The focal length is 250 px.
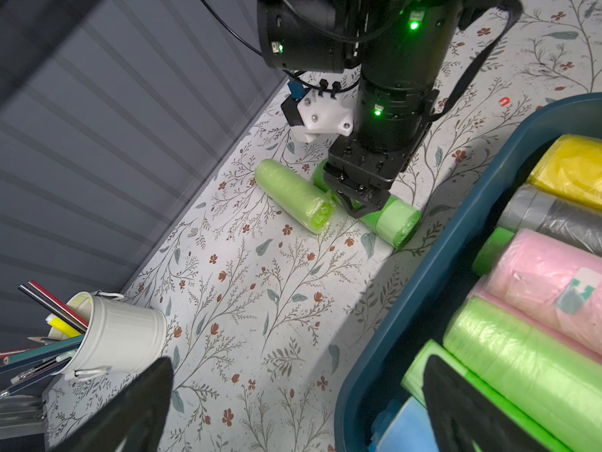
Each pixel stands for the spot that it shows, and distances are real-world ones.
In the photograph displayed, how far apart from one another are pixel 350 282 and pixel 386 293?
0.141ft

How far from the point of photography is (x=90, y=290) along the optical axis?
0.490m

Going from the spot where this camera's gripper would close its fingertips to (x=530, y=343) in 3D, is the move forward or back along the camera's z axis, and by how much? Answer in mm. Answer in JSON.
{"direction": "forward", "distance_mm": 63}

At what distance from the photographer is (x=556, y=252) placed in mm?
168

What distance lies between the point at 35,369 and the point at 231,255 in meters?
0.257

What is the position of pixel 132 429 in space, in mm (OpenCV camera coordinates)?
(-49, 55, 72)

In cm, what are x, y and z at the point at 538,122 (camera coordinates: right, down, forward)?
(20.6, -8.4, 22.4)

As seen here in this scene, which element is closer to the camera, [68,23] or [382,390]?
[382,390]

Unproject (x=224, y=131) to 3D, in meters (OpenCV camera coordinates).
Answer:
(-0.166, -0.190, 0.541)

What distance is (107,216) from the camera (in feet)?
1.494

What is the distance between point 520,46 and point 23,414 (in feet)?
3.278

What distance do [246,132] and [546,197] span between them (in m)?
0.484

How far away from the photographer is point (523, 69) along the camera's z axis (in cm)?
32.5

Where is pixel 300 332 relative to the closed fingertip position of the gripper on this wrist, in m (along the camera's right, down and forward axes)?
(0.001, 0.071, 0.213)

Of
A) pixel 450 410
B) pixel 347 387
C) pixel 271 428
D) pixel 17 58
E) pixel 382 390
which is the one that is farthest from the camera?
pixel 17 58

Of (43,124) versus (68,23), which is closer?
(68,23)

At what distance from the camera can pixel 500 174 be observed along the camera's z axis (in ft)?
0.747

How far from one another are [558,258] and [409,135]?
12.7 centimetres

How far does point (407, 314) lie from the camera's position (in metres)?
0.220

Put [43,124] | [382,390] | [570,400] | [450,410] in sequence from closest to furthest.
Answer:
[450,410] → [570,400] → [382,390] → [43,124]

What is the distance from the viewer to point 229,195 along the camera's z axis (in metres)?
0.473

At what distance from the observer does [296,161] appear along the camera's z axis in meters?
0.433

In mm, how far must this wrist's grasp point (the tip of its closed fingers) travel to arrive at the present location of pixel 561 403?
156

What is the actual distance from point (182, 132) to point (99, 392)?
44.7 cm

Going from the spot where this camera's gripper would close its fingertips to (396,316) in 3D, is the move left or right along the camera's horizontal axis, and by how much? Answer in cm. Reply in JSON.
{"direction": "right", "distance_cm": 7.8}

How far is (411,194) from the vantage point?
0.320 meters

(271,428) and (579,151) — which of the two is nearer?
(579,151)
